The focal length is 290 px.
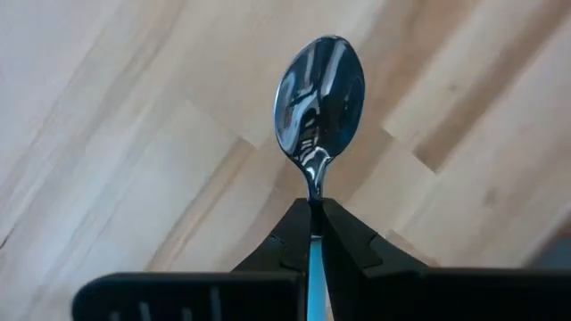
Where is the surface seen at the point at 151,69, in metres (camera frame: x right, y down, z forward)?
(-0.061, -0.042, 0.129)

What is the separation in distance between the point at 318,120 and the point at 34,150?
5.10 inches

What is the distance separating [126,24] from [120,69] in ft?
0.064

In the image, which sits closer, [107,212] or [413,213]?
[107,212]

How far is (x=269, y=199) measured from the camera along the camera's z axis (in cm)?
14.9

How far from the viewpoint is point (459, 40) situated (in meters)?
0.143

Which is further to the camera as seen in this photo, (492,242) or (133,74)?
(492,242)

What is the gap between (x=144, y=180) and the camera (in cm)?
13.9

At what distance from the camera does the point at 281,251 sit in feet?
0.215

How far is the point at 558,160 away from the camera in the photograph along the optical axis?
16.6 cm

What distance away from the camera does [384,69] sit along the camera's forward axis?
0.465 ft

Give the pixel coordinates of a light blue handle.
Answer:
(314, 267)

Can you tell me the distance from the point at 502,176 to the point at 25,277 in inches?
10.19

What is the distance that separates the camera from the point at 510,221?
0.561 ft

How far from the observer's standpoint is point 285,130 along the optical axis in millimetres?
102

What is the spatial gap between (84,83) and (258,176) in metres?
0.088

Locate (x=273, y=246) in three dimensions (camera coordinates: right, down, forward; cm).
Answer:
(-0.3, 1.9, 6.8)

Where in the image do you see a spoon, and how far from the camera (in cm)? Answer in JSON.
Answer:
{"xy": [319, 94], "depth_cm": 9.8}

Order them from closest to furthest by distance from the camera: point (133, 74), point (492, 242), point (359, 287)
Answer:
1. point (359, 287)
2. point (133, 74)
3. point (492, 242)
